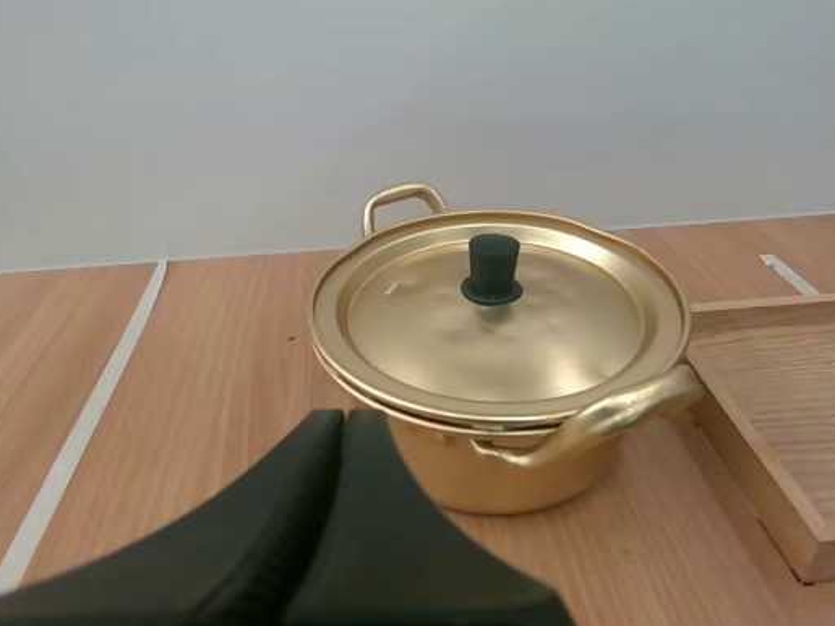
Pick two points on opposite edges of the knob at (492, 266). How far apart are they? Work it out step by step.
Physical span ≈ 3.2 cm
Endpoints: (492, 234), (492, 307)
Span in the image = 307 - 234 = 73 px
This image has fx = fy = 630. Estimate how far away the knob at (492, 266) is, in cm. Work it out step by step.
Depth = focal length · physical span / span in the image = 630 · 3.2 / 73 = 27.6 cm
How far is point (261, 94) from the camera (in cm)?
43.0
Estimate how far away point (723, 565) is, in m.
0.249
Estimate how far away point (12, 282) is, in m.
0.467
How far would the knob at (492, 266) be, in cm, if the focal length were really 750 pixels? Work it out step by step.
Depth = focal length · physical span / span in the image = 750 · 3.2 / 73 = 32.9 cm
